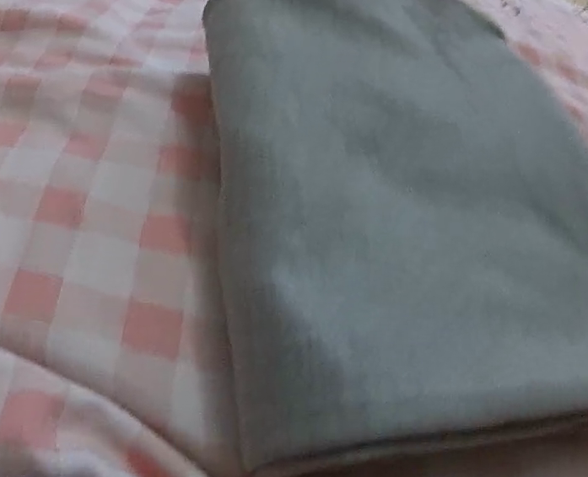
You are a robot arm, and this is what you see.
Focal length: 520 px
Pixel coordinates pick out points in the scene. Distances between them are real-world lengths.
distance from the spot at pixel <362, 373> to the spot at pixel <60, 396>? Roughly is fine.
I get 0.08 metres.
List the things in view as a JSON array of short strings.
["folded grey cloth", "pink and white checked fabric"]
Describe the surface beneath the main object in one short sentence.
It is a soft, rumpled covering with a pink and white check pattern, probably bedding.
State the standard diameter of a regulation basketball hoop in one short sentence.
A regulation basketball hoop is 18 inches, or about 46 cm, in diameter.
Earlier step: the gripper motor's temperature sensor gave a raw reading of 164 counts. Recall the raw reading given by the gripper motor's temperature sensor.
164 counts
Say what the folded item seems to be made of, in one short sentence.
It seems to be made of woven fabric.
